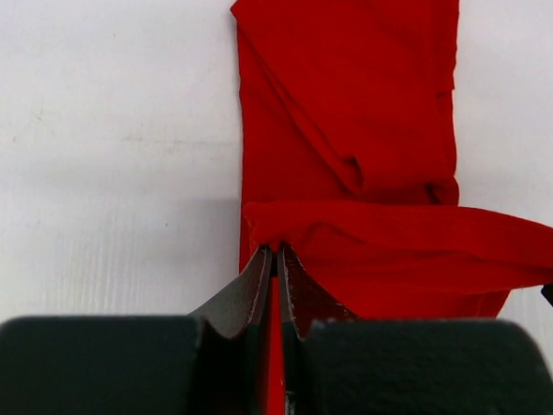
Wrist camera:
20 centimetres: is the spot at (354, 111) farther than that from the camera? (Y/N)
Y

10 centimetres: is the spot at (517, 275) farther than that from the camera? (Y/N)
Y

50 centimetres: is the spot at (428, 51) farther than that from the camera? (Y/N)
N

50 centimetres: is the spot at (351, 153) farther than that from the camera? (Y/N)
N

